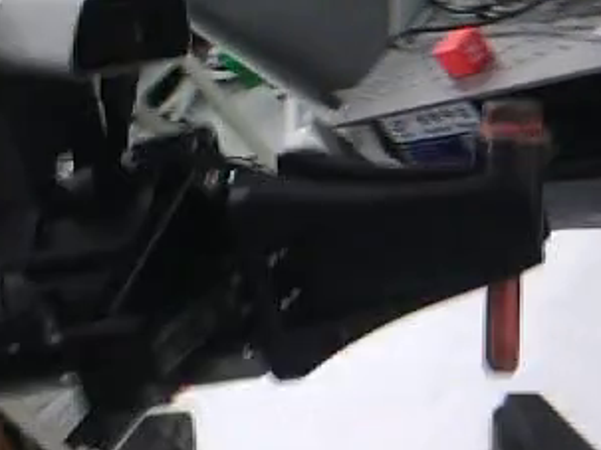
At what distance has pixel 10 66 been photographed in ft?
0.882

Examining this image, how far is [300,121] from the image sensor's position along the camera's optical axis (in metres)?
1.643

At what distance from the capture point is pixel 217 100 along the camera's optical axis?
2.621 m

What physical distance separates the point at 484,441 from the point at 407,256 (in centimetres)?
15.2

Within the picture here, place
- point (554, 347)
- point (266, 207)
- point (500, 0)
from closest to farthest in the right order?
point (266, 207)
point (554, 347)
point (500, 0)

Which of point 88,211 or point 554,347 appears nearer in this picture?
point 88,211

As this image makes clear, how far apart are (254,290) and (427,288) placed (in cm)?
4.6

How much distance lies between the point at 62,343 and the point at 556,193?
515mm

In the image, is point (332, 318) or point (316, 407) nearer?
point (332, 318)

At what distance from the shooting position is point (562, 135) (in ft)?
2.420

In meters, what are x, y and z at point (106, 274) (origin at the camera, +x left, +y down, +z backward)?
(0.052, 0.013, -0.264)

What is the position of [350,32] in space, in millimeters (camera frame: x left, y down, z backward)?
(-71, -277, -1396)

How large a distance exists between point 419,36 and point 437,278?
0.719 m

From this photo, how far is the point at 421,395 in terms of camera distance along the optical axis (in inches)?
23.98

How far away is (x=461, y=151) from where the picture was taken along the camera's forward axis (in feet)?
2.720

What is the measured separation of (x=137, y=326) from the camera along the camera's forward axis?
258mm

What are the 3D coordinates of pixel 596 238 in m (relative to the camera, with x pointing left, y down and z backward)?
(-0.189, 0.009, -0.622)

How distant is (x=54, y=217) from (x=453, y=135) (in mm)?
576

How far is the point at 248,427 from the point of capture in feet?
2.337

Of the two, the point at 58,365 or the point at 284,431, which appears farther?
the point at 284,431

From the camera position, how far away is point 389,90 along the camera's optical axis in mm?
901

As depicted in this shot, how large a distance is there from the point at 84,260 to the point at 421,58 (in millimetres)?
676

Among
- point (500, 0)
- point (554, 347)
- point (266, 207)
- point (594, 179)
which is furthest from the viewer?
point (500, 0)
